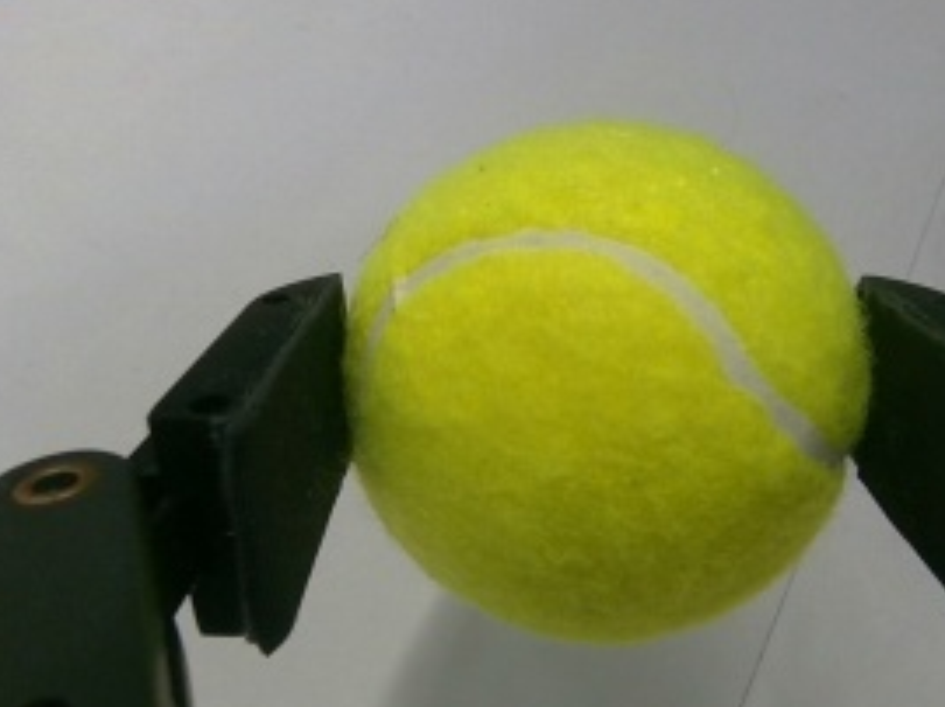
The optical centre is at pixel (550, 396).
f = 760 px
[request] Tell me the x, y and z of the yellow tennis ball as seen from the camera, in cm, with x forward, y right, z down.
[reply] [8.6, 0.7, -0.1]
